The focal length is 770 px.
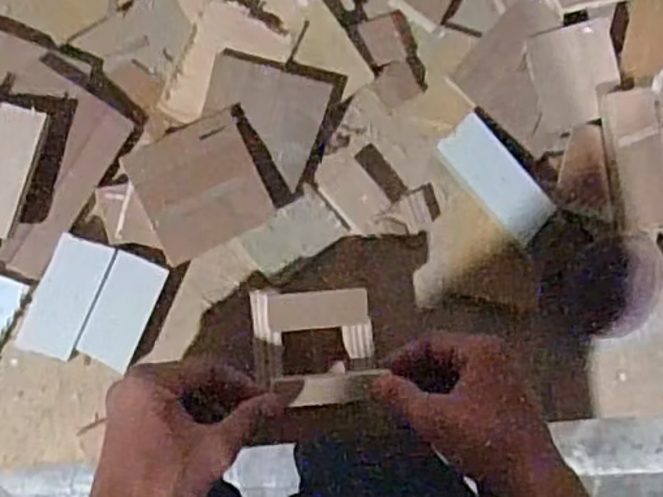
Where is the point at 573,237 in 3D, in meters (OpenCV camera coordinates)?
(0.175, -0.008, 0.563)

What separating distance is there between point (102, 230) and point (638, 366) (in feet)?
1.370

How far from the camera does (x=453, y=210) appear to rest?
578mm

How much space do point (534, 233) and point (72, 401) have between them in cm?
35.1

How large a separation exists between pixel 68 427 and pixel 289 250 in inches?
7.86

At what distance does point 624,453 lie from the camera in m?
1.421

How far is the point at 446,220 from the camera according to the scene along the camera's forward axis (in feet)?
1.894

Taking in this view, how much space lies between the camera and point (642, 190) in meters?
0.561

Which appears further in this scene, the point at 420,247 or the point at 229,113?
the point at 420,247

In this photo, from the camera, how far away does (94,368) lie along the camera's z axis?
21.08 inches

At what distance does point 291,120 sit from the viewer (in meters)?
0.541

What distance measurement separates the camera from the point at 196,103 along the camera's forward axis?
1.748ft

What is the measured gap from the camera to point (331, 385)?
50.9cm

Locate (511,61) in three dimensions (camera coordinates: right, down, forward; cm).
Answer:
(13.1, -13.6, 56.6)

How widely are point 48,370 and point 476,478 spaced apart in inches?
11.71

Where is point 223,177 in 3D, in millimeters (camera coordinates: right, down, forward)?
(-74, -49, 524)

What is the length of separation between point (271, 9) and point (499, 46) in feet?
0.551

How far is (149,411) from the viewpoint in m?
0.450

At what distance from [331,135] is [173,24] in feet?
0.455
